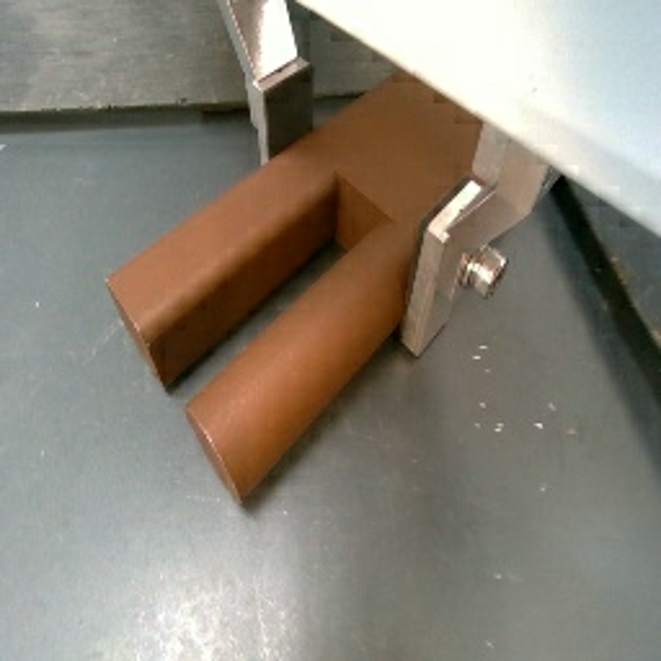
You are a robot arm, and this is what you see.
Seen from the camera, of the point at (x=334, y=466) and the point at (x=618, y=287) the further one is the point at (x=618, y=287).
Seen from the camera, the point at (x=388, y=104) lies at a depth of 7 inches.
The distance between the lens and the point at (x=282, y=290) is 6 inches.
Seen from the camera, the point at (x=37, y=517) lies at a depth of 4 inches.
